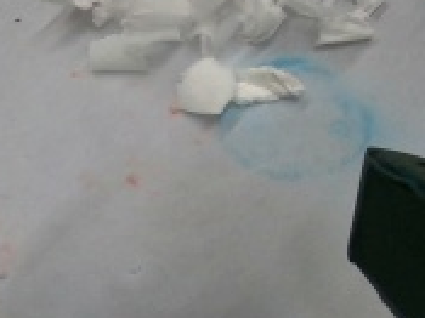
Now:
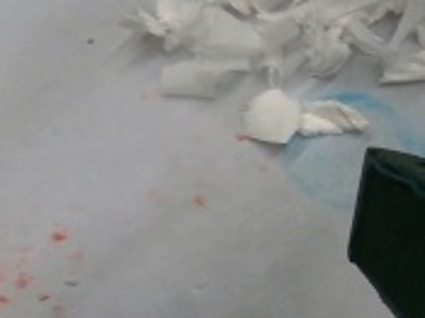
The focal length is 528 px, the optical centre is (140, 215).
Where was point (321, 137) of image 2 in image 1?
[257, 105]
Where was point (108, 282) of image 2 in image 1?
[38, 273]
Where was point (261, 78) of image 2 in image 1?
[193, 48]
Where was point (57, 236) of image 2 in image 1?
out of view
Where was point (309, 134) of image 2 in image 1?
[244, 103]
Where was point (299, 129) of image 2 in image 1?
[234, 99]
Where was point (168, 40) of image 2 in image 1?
[96, 13]
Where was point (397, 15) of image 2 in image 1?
out of view
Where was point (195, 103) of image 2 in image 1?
[127, 78]
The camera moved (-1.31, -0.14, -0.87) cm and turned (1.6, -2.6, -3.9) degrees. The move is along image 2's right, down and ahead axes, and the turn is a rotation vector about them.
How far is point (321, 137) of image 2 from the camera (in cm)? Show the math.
In image 1: (257, 105)
Lens distortion: small
With the camera's turn undone = (257, 105) rotated by (-1.6, 2.6, 3.9) degrees = (289, 128)
Parallax in x = 289 - 321 = -32 px
Pixels from centre = 289 - 140 = 149 px
Depth = (focal length * move right - pixels from centre * move ahead) / parallax = (528 * (-1.31) - 149 * (-0.87)) / (-32) = (-691.68 - (-129.63)) / (-32) = -562.05 / (-32) = 17.6 cm
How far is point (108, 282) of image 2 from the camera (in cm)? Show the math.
In image 1: (38, 273)
Lens distortion: small
With the camera's turn undone = (38, 273) rotated by (-1.6, 2.6, 3.9) degrees = (58, 281)
Parallax in x = 58 - 108 = -50 px
Pixels from centre = 58 - 140 = -82 px
Depth = (focal length * move right - pixels from centre * move ahead) / parallax = (528 * (-1.31) - (-82) * (-0.87)) / (-50) = (-691.68 - 71.34) / (-50) = -763.02 / (-50) = 15.3 cm
